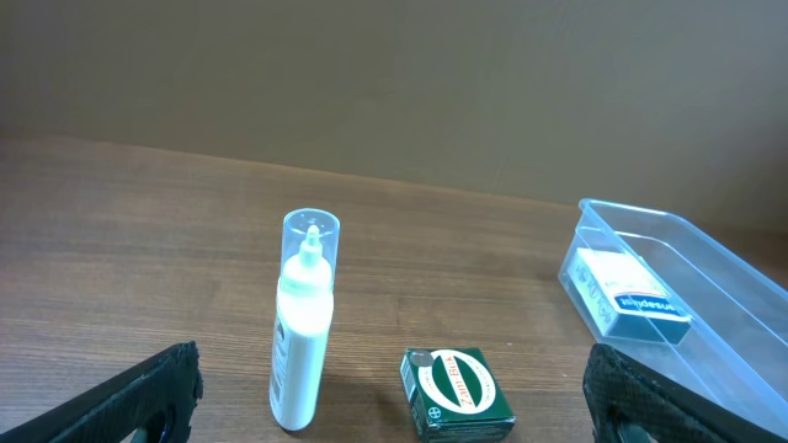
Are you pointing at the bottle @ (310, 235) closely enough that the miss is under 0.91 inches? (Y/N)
N
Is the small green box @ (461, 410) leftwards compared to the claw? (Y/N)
N
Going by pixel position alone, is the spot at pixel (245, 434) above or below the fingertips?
The spot at pixel (245, 434) appears below the fingertips in the picture.
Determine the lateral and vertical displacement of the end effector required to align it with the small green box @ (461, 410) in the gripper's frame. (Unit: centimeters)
Go 4.4 centimeters right and 15.3 centimeters down.
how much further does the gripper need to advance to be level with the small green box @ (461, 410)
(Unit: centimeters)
11.0 centimeters in the pointing direction.
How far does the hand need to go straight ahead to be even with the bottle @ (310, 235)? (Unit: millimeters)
100 millimeters forward.
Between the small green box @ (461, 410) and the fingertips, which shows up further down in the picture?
In the picture, the small green box @ (461, 410) appears further down.
